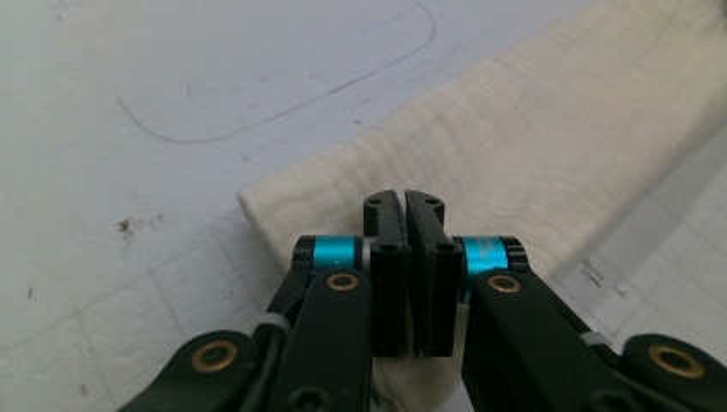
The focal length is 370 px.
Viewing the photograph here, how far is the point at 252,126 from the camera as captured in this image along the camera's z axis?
0.139 metres

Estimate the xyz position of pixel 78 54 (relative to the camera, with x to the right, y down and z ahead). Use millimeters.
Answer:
(-115, -61, 148)

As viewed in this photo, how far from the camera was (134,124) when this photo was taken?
13.3 centimetres

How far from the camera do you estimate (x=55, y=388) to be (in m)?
0.090

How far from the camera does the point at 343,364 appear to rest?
0.168ft

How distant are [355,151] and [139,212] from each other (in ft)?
0.231

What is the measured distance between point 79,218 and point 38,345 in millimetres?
37

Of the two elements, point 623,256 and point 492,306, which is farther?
point 623,256

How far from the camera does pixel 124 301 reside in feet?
0.335

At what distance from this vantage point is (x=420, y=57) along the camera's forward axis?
0.170m

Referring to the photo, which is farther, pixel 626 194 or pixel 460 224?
pixel 626 194

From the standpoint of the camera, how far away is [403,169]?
0.119 meters

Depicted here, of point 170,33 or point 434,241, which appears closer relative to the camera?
point 434,241

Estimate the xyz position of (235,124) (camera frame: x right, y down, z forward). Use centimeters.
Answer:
(-4.8, -3.0, 13.8)

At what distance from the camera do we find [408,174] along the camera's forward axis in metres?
0.118

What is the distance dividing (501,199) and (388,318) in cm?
6.2

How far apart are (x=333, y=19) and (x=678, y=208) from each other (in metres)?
0.166
